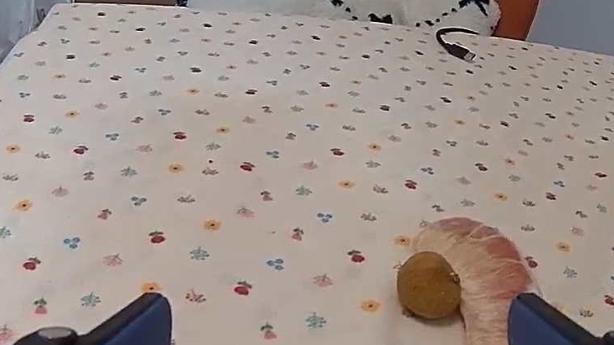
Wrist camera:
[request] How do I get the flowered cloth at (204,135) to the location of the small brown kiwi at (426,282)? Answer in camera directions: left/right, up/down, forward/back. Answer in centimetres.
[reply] right: 11.1, down: 6.3, back: 9.5
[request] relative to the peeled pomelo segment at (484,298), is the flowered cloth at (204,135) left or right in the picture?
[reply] left
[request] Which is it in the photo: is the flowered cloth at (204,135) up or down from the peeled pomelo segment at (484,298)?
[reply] up
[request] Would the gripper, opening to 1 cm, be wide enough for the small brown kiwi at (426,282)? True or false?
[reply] False
